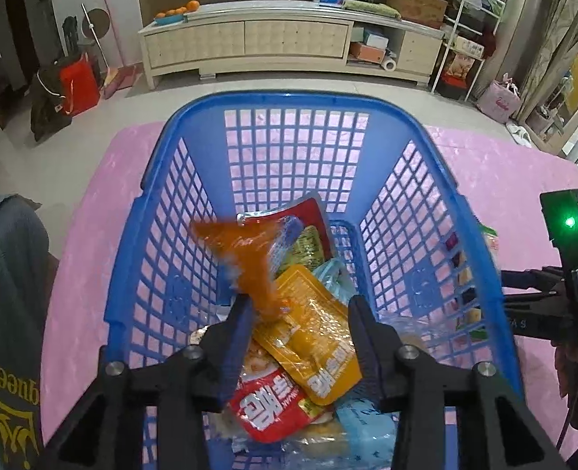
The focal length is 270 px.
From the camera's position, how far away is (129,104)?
1199 mm

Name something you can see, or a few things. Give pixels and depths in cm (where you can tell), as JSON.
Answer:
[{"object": "blue basket", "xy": [295, 110], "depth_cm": 18.9}, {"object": "long cream cabinet", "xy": [286, 44], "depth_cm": 117.4}, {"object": "orange snack packet", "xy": [246, 260]}, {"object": "red bag", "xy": [79, 84]}]

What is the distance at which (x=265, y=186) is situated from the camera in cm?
24.3

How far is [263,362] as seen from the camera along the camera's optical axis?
0.513 ft

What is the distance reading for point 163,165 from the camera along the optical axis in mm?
140

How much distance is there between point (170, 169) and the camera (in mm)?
147

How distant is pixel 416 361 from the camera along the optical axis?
0.065m

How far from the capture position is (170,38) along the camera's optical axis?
1032mm

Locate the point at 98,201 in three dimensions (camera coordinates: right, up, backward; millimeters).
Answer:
(-243, 41, -280)

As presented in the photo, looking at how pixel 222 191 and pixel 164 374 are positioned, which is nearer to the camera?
pixel 164 374

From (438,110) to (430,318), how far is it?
62.58 inches

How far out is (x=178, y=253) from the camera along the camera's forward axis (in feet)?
0.526

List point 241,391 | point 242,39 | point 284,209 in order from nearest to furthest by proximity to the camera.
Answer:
point 241,391 → point 284,209 → point 242,39

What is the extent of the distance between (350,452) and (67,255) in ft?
1.083

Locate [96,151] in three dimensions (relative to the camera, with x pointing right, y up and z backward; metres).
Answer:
(-0.912, 0.385, -0.993)

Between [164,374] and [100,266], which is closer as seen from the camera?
[164,374]

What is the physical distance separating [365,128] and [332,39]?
137.1 cm

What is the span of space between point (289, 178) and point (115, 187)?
23.1 cm
